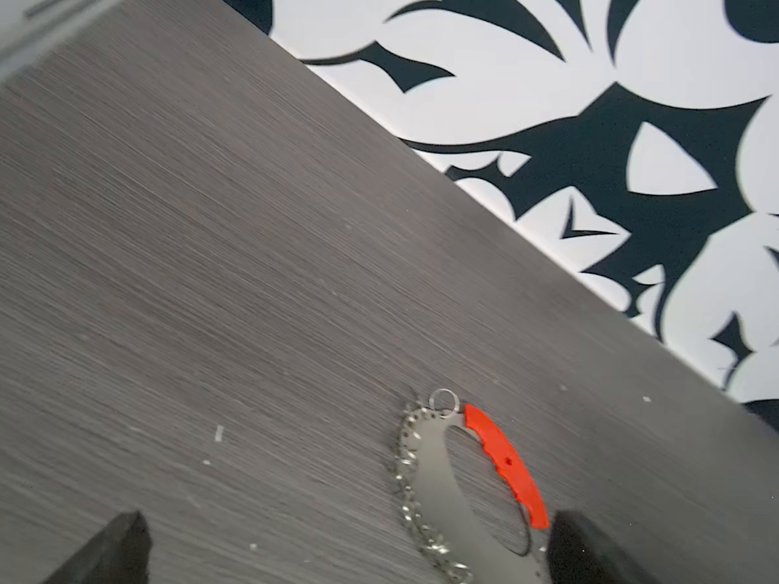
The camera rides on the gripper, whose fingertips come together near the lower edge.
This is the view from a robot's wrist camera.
### does the gripper need to shift left to line up with the red grip
(yes/no)
no

### find the forward offset of the red grip from the fingertips along the gripper's axis
A rough figure will do. Tell me briefly.
About 241 millimetres along the axis.

